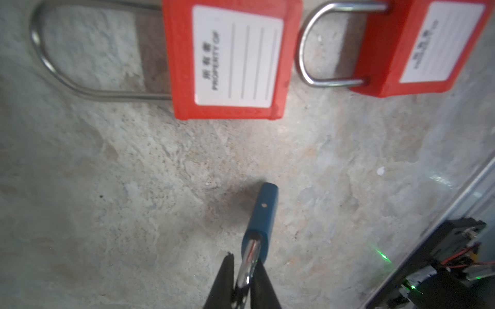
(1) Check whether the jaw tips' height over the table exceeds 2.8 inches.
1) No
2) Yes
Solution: 1
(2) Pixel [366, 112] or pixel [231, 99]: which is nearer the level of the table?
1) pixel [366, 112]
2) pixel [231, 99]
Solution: 1
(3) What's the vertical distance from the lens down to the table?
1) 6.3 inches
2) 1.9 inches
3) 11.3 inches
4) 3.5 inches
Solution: 4
